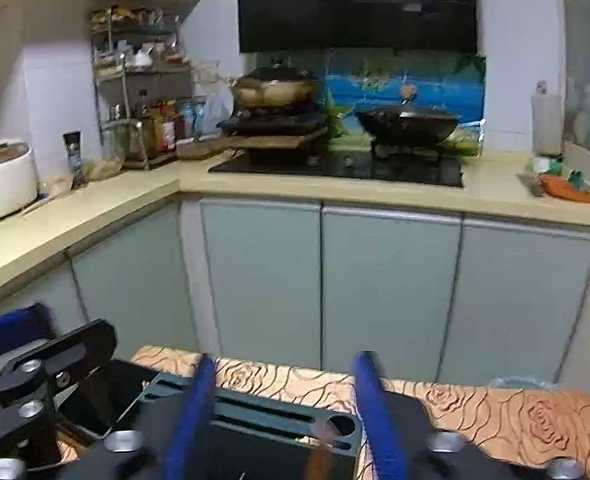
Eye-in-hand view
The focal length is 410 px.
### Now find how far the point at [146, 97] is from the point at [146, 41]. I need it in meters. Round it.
0.2

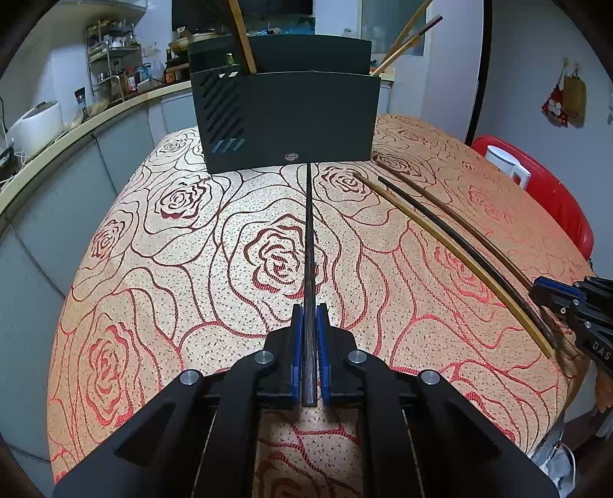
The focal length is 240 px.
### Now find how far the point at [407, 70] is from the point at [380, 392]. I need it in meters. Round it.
1.2

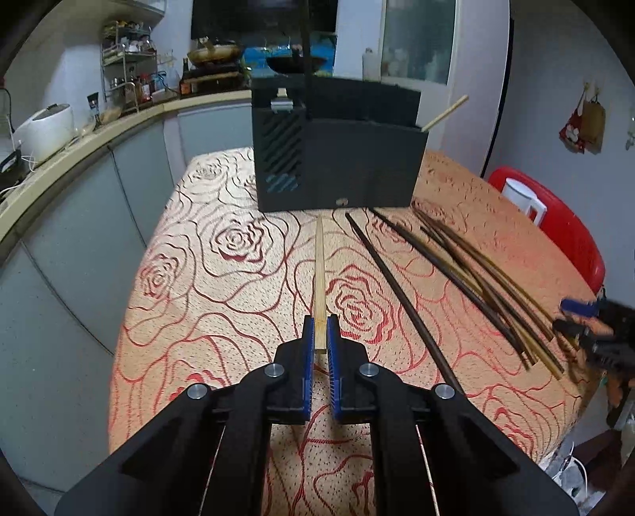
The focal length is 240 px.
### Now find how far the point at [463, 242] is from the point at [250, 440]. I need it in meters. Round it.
0.3

